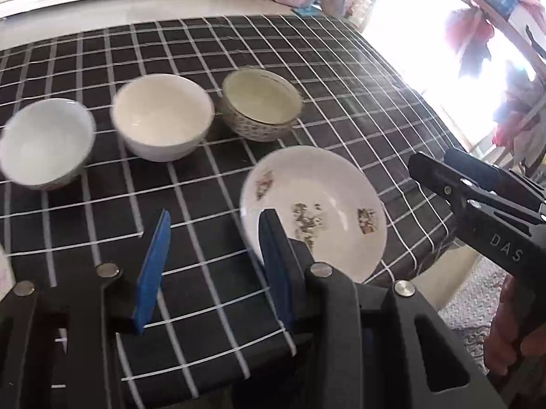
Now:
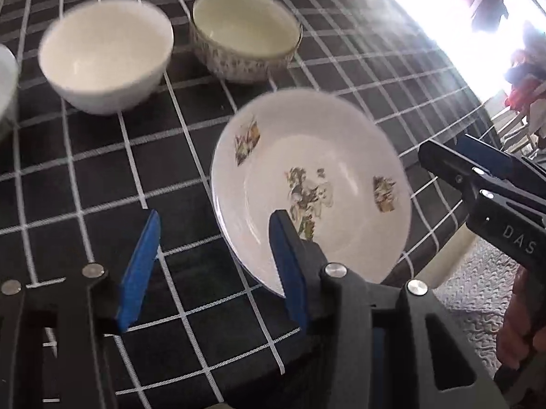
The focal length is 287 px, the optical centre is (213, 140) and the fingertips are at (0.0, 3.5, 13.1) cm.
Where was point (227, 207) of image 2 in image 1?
[251, 228]
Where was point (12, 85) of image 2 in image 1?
[90, 134]
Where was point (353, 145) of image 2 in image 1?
[343, 186]
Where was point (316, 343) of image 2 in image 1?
[306, 342]
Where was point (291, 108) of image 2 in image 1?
[295, 159]
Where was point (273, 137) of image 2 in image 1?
[282, 181]
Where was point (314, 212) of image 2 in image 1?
[313, 234]
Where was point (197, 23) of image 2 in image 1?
[229, 98]
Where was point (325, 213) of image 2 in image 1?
[321, 234]
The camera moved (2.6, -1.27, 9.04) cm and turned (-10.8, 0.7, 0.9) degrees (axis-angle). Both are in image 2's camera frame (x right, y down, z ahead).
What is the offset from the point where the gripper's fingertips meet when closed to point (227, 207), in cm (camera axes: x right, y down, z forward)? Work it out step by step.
Same point in image 1: (251, 228)
Lens distortion: too large to triangulate
Estimated depth ≈ 19.4 cm
Right of the camera = (x - centre x) × depth / focal length = (227 - 213) × 19.4 / 287 = 0.9 cm
Down from the camera = (y - centre y) × depth / focal length = (207 - 140) × 19.4 / 287 = 4.5 cm
From the fingertips = (right, down, depth) - fingertips = (0.9, 4.5, 19.4) - (0.0, 3.5, 13.1) = (0.9, 1.0, 6.3) cm
Would the fingertips close on that exact spot? no
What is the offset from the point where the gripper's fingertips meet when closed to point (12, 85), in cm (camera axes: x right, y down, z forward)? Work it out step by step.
Same point in image 1: (90, 134)
Lens distortion: too large to triangulate
Estimated depth ≈ 17.8 cm
Right of the camera ≈ -15.4 cm
Down from the camera ≈ -4.2 cm
From the fingertips = (right, down, depth) - fingertips = (-15.4, -4.2, 17.8) - (0.0, 3.5, 13.1) = (-15.4, -7.7, 4.7) cm
Would the fingertips close on that exact spot? no
